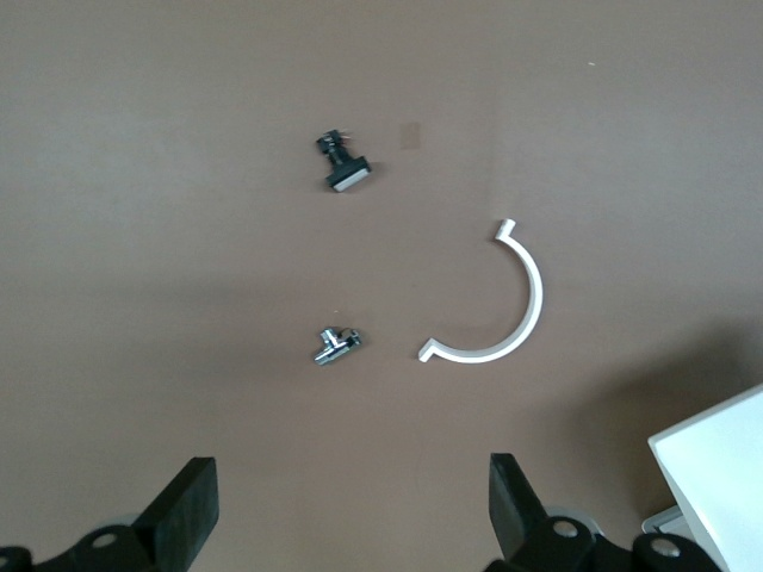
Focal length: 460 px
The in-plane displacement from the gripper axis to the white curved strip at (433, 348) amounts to 6.7 cm right and 4.0 cm down.
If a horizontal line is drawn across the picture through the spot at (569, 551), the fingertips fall above it.
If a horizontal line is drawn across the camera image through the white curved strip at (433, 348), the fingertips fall below it.
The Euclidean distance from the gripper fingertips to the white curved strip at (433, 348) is 39.1 cm.
